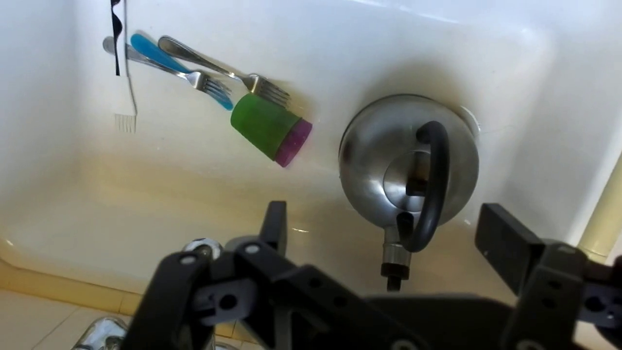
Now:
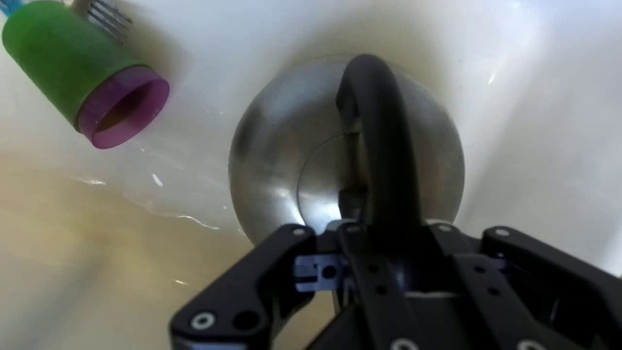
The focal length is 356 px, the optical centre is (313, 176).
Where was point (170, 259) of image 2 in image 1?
[323, 225]
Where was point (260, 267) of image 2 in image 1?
on the gripper
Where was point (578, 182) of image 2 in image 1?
[576, 145]
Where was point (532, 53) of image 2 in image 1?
[546, 57]
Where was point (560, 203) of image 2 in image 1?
[567, 159]
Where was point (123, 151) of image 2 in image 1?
[289, 166]
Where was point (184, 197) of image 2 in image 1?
[326, 187]
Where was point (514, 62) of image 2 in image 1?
[534, 65]
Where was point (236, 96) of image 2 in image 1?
[350, 122]
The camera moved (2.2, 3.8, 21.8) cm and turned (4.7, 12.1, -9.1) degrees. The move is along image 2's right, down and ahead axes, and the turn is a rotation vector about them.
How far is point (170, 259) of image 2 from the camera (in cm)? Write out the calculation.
In image 1: (323, 225)
Lens distortion: small
Corrected for the turn = (323, 225) rotated by (-4.7, -12.1, 9.1) degrees = (236, 251)
Shift in x = 236 - 170 = 66 px
Pixels from centre = 236 - 313 = -77 px
Depth = (focal length * move right - pixels from centre * move ahead) / shift = (356 * 2.2 - (-77) * 21.8) / 66 = (783.2 - (-1678.6)) / 66 = 2461.8 / 66 = 37.3 cm
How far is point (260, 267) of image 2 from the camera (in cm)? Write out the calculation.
In image 1: it moves with the camera, so can't triangulate
Depth ~ 10.4 cm
